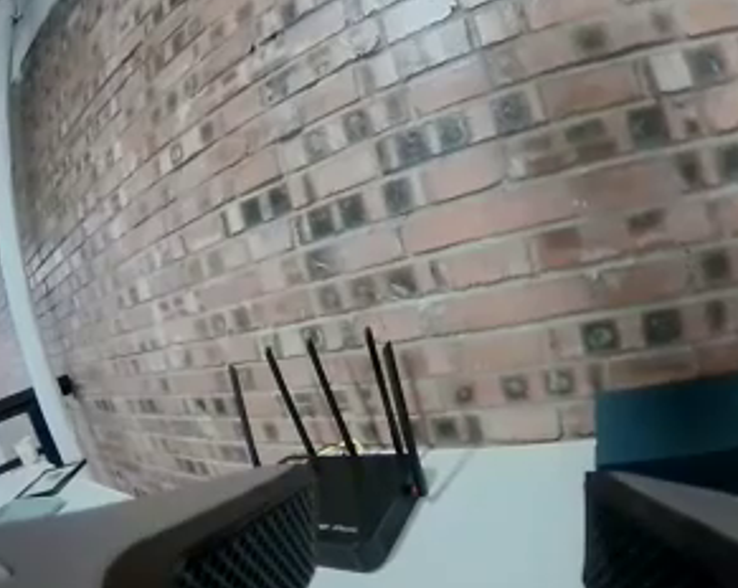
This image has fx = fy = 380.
What is the depth value of the surface at (226, 107), in cm? No need to be exact. 67 cm.
Tell me the distance from the camera to the surface at (323, 480). (in cm) No need to be exact. 51 cm.
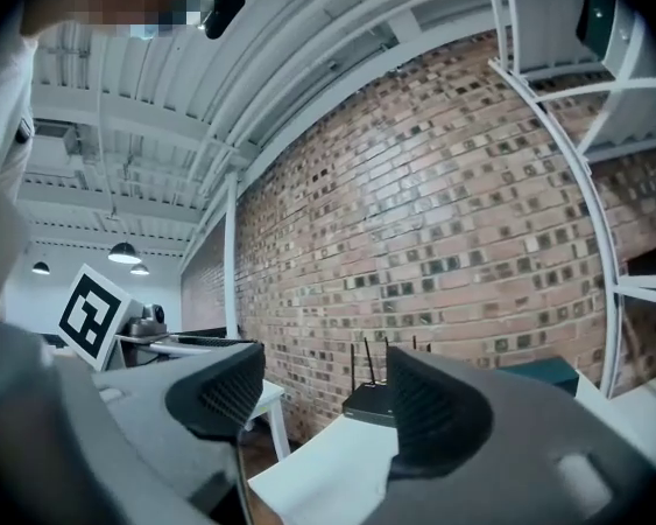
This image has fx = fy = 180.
What is the depth value of the surface at (329, 163), in cm? No need to be exact. 96 cm.
Tell me the distance from the camera to the surface at (457, 163). (in cm) No need to be exact. 54 cm.
